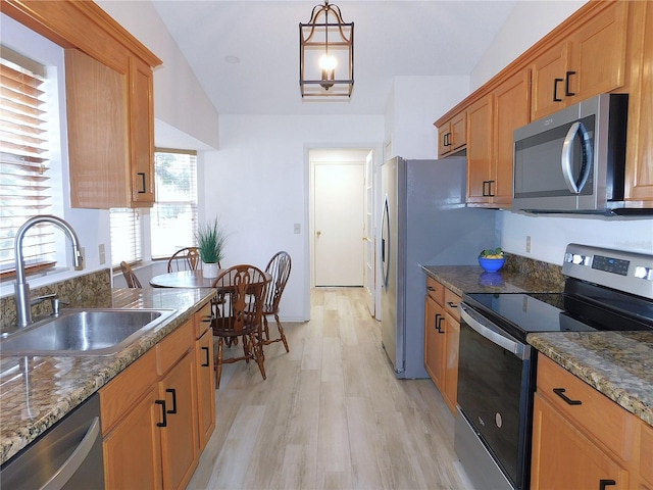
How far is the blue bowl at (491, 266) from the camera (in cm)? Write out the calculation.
Endpoints: (478, 261), (504, 262)
Real span ≈ 18.5 cm
Span in the image = sqrt((504 - 478)^2 + (262 - 261)^2) = 26 px
Focal length ≈ 410 px
Distance from the camera = focal length * real span / span in the image = 410 * 18.5 / 26 = 291.7 cm
